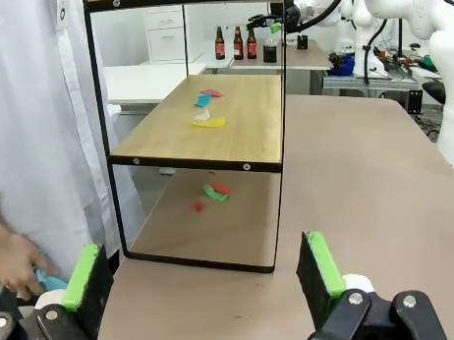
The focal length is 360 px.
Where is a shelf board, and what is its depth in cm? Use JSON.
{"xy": [233, 232], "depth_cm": 51.5}
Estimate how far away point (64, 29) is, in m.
0.55
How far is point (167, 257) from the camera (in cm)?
46.4
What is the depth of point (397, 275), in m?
0.38
